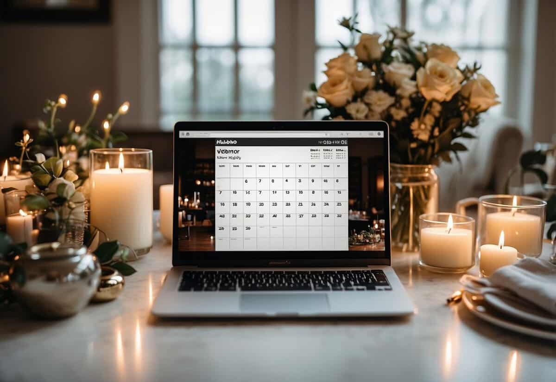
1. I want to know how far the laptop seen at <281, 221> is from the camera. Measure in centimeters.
122.6
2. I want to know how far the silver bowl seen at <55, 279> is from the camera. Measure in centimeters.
101.0
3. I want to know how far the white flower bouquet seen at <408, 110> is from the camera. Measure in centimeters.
134.3
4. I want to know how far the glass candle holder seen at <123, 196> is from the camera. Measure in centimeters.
127.9
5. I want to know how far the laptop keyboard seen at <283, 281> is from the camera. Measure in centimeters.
114.7
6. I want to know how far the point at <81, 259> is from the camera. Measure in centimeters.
102.6
